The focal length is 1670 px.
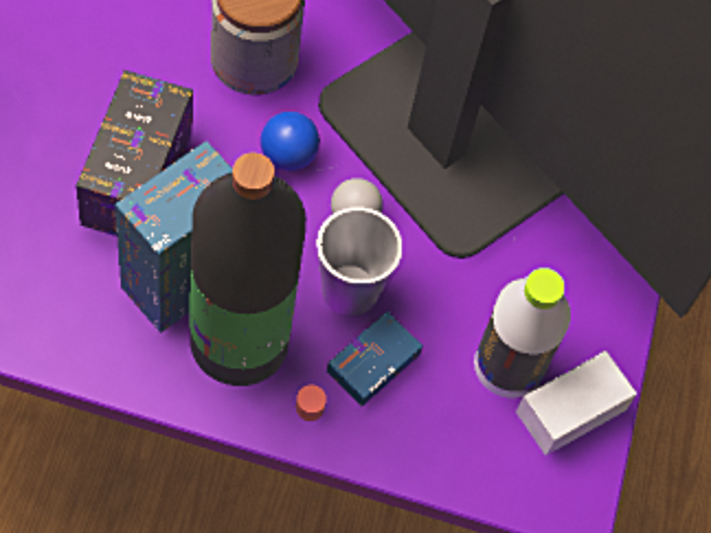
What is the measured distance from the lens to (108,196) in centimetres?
144.8

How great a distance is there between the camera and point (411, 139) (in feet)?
5.179

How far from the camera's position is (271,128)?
152.5 centimetres

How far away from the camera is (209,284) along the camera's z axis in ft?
4.267

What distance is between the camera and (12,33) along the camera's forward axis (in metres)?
1.600

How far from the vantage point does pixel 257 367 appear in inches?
56.47

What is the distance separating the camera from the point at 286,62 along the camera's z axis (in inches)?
61.33

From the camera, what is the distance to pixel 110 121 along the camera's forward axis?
4.849 ft

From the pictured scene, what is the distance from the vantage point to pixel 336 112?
1.583 metres
